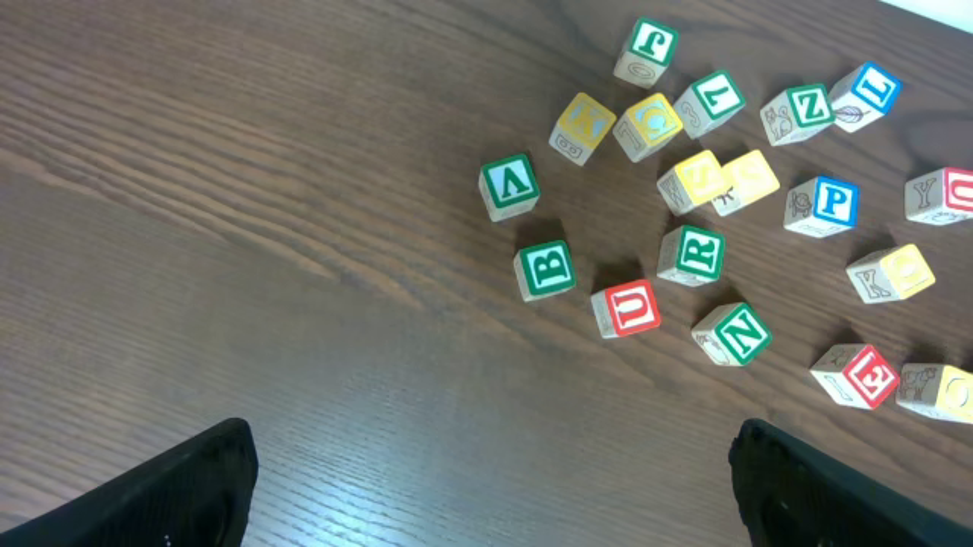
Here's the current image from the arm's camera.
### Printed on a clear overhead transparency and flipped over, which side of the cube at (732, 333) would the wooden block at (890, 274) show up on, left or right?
left

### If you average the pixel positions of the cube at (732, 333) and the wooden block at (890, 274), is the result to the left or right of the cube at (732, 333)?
right

